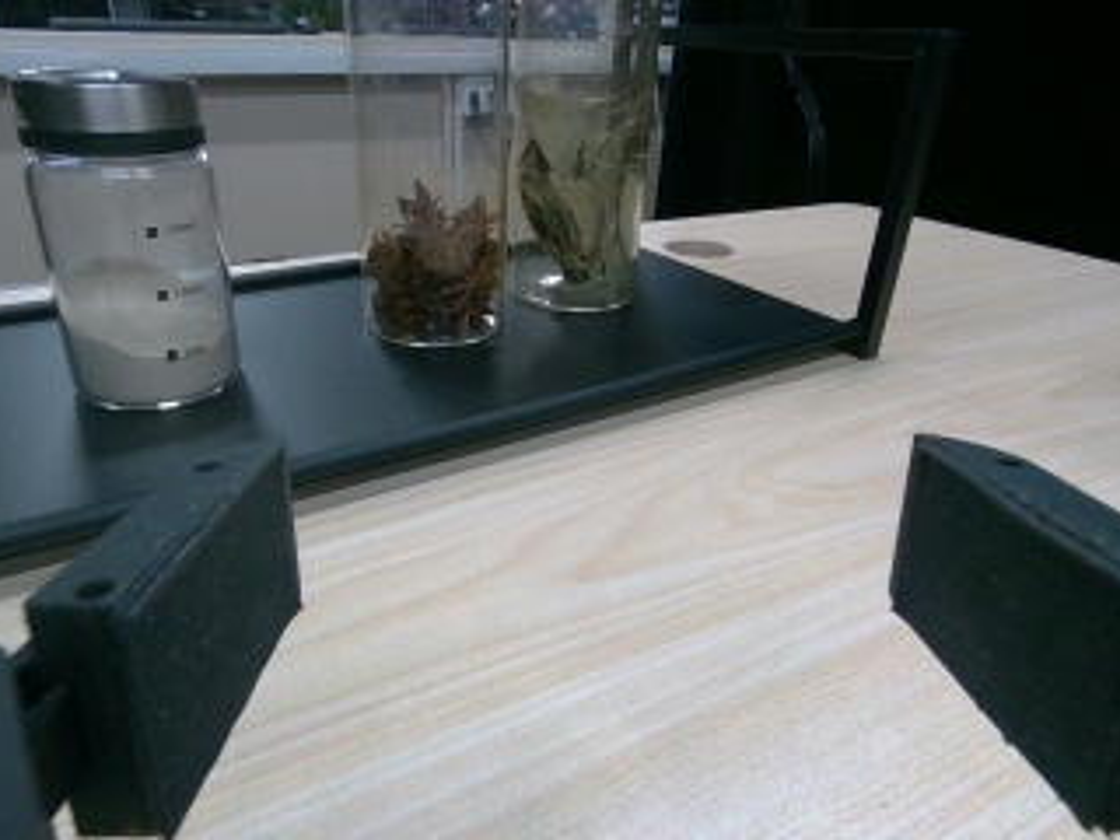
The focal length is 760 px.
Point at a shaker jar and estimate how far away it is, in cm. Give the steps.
Pixel: (110, 120)
Edge pixels: (100, 71), (161, 409)
Apparent size = √((161 − 100)² + (409 − 71)²) = 343 px
Real size ≈ 10.8 cm
Depth = focal length × real size / apparent size = 760 × 10.8 / 343 = 23.9 cm
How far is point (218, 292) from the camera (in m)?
0.270
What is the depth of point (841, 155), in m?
1.401
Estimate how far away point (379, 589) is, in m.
0.199
